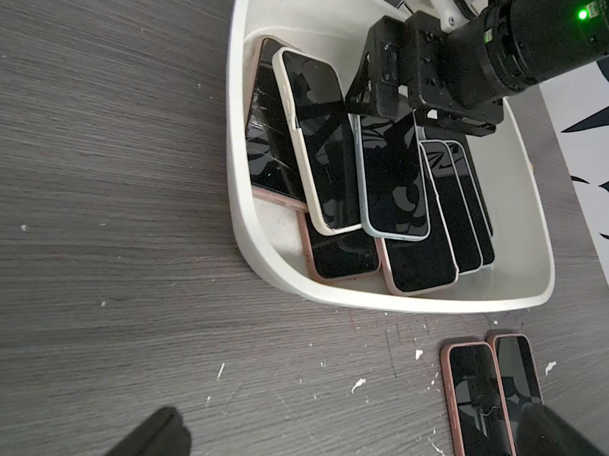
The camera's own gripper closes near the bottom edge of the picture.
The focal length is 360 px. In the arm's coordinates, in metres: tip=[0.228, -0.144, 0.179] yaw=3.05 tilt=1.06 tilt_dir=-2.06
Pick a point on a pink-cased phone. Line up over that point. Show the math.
Pink-cased phone: pixel (444, 354)
Going straight down, the gripper lands at: (192, 423)
Error right in the picture ~ 0.225 m
Error up in the picture ~ 0.056 m
Picture right, in the arm's axes = (cos(yaw), sin(yaw)) = (cos(3.05), sin(3.05)) = (-0.996, 0.091)
Picture up, in the arm's axes = (-sin(yaw), cos(yaw)) = (-0.091, -0.996)
Move = error right * picture right + error up * picture up = 0.225 * (-0.996, 0.091) + 0.056 * (-0.091, -0.996) = (-0.229, -0.035) m
Goal = tip + move = (0.228, -0.144) + (-0.229, -0.035) = (-0.001, -0.179) m
Distance to move = sqrt((-0.229)**2 + (-0.035)**2) = 0.232 m
Already lined up (within 0.02 m)? 0.232 >= 0.02, so no
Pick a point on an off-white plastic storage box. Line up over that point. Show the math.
Off-white plastic storage box: pixel (299, 3)
Going straight down, the gripper lands at: (192, 423)
Error right in the picture ~ 0.019 m
Error up in the picture ~ 0.317 m
Picture right, in the arm's axes = (cos(yaw), sin(yaw)) = (cos(3.05), sin(3.05)) = (-0.996, 0.091)
Picture up, in the arm's axes = (-sin(yaw), cos(yaw)) = (-0.091, -0.996)
Move = error right * picture right + error up * picture up = 0.019 * (-0.996, 0.091) + 0.317 * (-0.091, -0.996) = (-0.048, -0.314) m
Goal = tip + move = (0.228, -0.144) + (-0.048, -0.314) = (0.180, -0.458) m
Distance to move = sqrt((-0.048)**2 + (-0.314)**2) = 0.318 m
Already lined up (within 0.02 m)? 0.318 >= 0.02, so no
